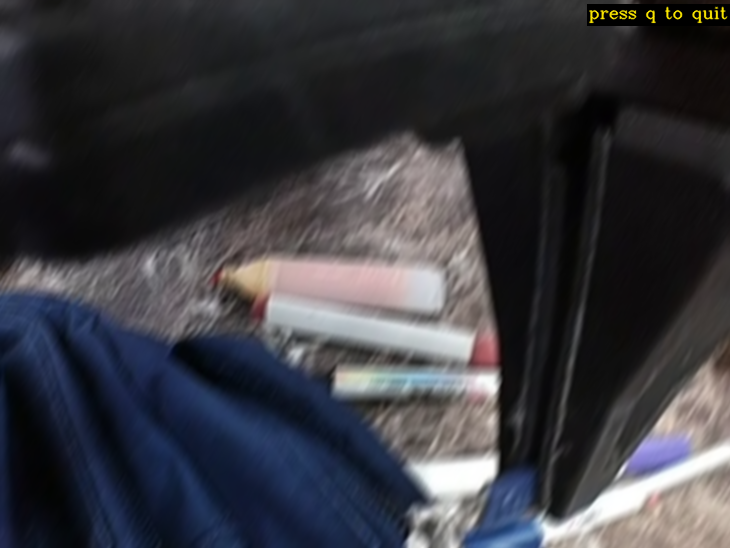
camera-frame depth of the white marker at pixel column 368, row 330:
0.255 meters
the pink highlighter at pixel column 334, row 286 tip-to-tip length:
0.100 meters
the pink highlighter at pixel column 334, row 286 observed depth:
0.266 meters
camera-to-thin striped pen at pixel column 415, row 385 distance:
0.236 meters
